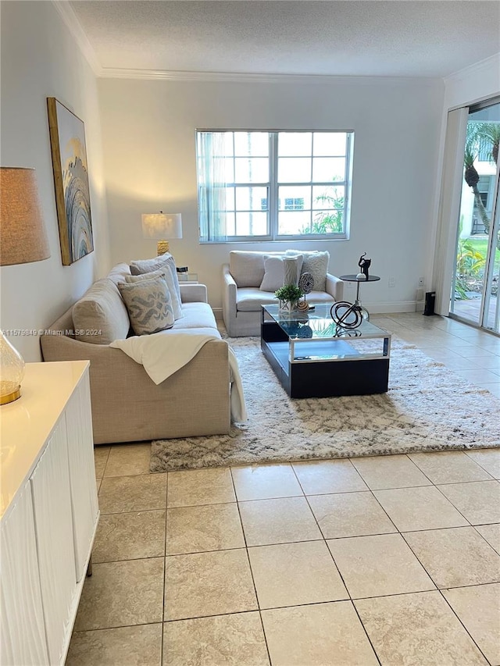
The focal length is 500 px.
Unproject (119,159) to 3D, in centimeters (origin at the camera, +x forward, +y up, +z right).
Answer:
(534, 185, -139)

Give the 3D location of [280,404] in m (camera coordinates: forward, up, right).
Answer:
(3.38, -0.49, 0.21)

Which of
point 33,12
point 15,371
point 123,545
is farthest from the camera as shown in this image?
point 33,12

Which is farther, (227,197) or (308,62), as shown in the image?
(227,197)

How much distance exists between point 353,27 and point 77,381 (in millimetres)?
3646

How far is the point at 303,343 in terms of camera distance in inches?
155

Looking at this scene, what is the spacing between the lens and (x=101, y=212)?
5.05 metres

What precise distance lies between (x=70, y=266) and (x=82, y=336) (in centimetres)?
90

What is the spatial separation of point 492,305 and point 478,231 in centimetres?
81

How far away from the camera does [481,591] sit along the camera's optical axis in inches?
70.5

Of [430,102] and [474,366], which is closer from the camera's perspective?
[474,366]

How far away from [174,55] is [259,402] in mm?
3324

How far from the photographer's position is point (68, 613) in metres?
1.44

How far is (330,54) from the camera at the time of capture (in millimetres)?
4582

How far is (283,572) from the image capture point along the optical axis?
1892mm

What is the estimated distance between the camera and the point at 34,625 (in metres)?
1.12

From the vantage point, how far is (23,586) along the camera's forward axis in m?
1.05

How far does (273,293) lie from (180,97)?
229cm

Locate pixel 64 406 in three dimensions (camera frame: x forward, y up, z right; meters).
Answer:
(1.47, -0.21, -0.54)

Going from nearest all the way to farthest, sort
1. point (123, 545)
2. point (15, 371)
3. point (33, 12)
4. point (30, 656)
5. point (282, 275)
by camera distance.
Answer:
point (30, 656) → point (15, 371) → point (123, 545) → point (33, 12) → point (282, 275)

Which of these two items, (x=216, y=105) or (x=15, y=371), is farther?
(x=216, y=105)

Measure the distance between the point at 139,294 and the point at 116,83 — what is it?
9.56 feet

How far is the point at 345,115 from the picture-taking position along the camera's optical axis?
563 centimetres
